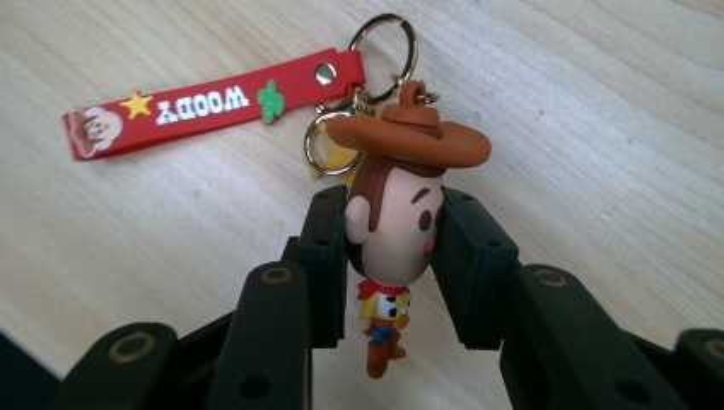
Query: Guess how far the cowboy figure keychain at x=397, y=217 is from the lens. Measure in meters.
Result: I'd estimate 0.084 meters.
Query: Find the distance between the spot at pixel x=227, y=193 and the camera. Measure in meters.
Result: It's roughly 0.141 meters from the lens.
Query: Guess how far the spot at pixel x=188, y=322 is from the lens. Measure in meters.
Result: I'd say 0.144 meters.
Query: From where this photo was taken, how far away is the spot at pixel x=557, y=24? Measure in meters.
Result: I'd say 0.131 meters.
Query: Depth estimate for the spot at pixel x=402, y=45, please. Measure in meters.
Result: I'd estimate 0.135 meters.
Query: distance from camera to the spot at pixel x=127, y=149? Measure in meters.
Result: 0.136 meters.
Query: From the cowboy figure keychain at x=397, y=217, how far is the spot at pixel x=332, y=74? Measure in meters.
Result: I'd say 0.070 meters.
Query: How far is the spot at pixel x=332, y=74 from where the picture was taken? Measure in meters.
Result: 0.130 meters from the camera.
